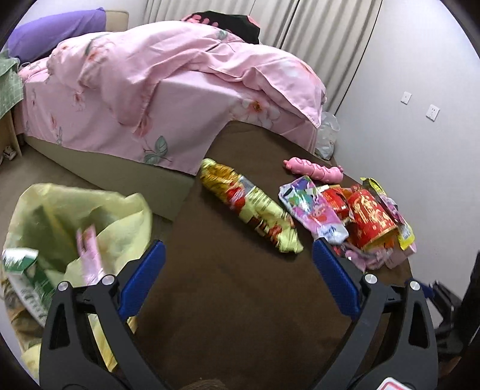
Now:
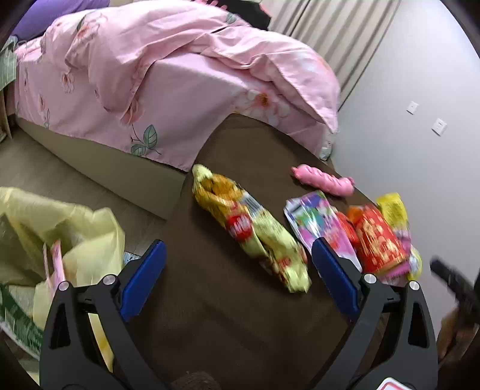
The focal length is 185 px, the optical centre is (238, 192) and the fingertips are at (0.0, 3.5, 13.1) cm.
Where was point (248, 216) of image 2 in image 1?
[242, 190]
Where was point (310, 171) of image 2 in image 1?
[299, 162]
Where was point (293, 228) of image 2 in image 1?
[286, 207]
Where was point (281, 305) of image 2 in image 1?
[276, 263]
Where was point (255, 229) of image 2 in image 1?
[248, 201]
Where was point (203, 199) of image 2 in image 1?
[209, 181]
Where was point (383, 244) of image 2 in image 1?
[380, 214]
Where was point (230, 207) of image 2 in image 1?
[229, 184]
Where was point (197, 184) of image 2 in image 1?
[203, 171]
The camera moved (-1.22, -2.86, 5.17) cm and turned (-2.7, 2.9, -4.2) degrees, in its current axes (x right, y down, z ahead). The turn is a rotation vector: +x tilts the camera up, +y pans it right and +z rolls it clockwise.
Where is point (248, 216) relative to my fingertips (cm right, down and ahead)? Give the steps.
Same point in image 1: (242, 190)
Lens distortion: small
With the camera's turn undone = (242, 190) rotated by (2.7, -2.9, 4.2) degrees = (233, 181)
Shift in y = 181 − 216 = -35 px
Pixels from centre = 181 − 192 = -11 px
Depth = (focal length × move down − pixels from centre × move ahead) ÷ shift = (185 × (-2.86) − (-11) × 5.17) ÷ (-35) = (-529.1 − (-56.87)) ÷ (-35) = -472.23 ÷ (-35) = 13.5 cm
Right of the camera = (x − centre x) × depth ÷ focal length = (248 − 238) × 13.5 ÷ 185 = 0.7 cm
Down from the camera = (y − centre y) × depth ÷ focal length = (216 − 192) × 13.5 ÷ 185 = 1.8 cm
Offset = (right, down, depth) − fingertips = (0.7, 1.8, 13.5) − (0.0, 3.5, 13.1) = (0.7, -1.7, 0.4) cm
If I closed now, would that point be between the fingertips? maybe
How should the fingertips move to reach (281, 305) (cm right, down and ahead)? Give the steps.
Same point in image 1: (276, 263)
Lens distortion: too large to triangulate
Depth ≈ 13.8 cm
Right of the camera ≈ 3.9 cm
Down from the camera ≈ 10.0 cm
Offset = (right, down, depth) − fingertips = (3.9, 10.0, 13.8) − (0.0, 3.5, 13.1) = (3.9, 6.5, 0.7) cm
If I closed now, would that point be between the fingertips? no
